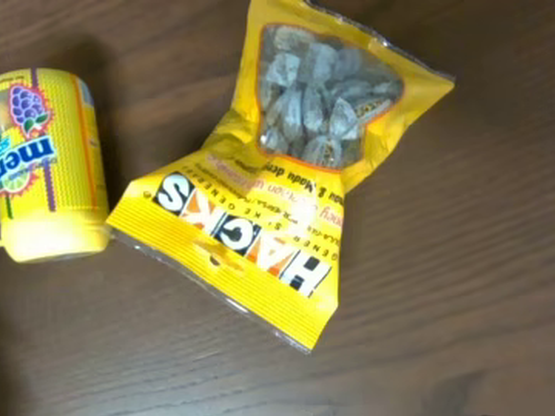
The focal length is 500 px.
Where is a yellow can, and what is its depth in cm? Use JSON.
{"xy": [40, 125], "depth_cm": 24.1}
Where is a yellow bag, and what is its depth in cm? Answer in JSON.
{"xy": [236, 213], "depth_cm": 22.4}
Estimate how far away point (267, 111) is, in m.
0.241
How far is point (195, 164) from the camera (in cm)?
23.5
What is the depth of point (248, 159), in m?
0.237
